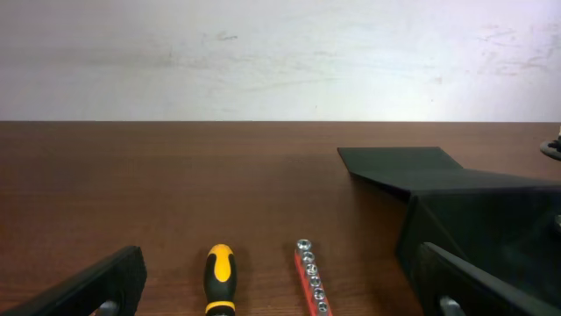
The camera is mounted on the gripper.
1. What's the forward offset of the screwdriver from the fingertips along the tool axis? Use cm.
about 10.6 centimeters
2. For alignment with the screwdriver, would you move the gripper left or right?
left
